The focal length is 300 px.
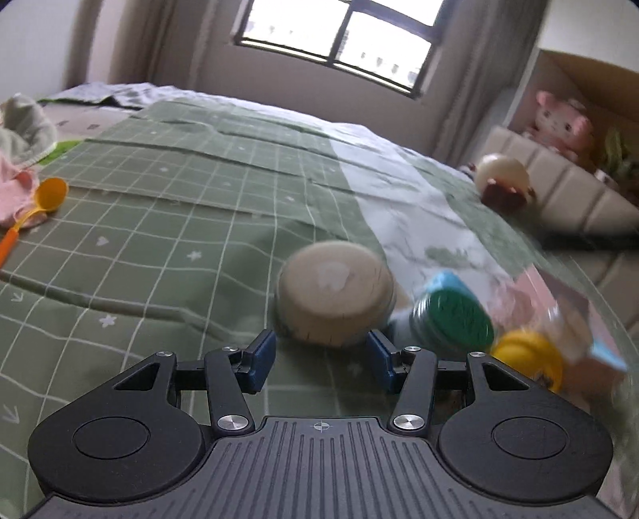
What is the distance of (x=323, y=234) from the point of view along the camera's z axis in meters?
0.37

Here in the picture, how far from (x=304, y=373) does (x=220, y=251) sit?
0.454ft

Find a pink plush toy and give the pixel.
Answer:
(561, 124)

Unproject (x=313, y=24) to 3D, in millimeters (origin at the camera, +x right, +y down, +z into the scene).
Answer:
(-56, -1614, 1554)

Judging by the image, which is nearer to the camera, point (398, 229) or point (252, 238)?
point (252, 238)

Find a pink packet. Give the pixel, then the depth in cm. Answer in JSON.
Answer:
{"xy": [559, 308], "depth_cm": 23.9}

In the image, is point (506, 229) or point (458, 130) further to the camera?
point (458, 130)

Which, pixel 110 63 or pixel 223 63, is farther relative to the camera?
pixel 223 63

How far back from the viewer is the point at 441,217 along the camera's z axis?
598 mm

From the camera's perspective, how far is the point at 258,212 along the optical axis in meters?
0.36

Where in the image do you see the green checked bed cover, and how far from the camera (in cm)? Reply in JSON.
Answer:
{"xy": [168, 224], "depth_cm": 28.5}

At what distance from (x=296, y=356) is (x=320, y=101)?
78.60 inches

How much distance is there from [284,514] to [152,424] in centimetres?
3.7

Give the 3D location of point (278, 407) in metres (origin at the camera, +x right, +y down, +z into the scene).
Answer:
(-0.029, 0.097, 0.183)

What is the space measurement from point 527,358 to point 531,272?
0.842 feet

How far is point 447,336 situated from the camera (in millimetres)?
187

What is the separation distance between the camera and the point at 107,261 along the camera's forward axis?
0.702 ft

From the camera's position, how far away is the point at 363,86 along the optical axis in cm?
180.5

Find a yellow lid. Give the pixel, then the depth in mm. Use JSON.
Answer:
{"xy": [527, 359], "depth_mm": 204}

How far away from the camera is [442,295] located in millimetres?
217

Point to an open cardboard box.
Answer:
(579, 76)

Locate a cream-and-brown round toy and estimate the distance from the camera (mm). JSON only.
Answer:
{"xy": [505, 182], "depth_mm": 881}

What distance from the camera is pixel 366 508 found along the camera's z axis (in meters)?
0.04
